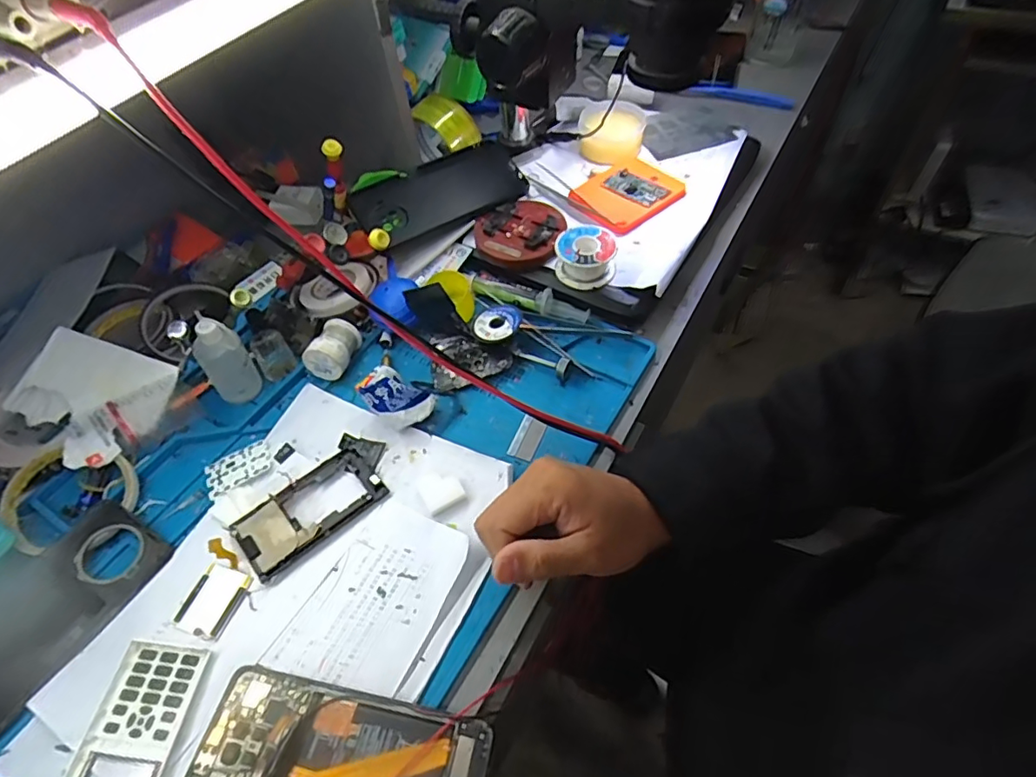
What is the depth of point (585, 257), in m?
0.491
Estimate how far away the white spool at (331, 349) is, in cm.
47.5
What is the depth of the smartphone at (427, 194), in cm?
56.0
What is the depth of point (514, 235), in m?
0.524
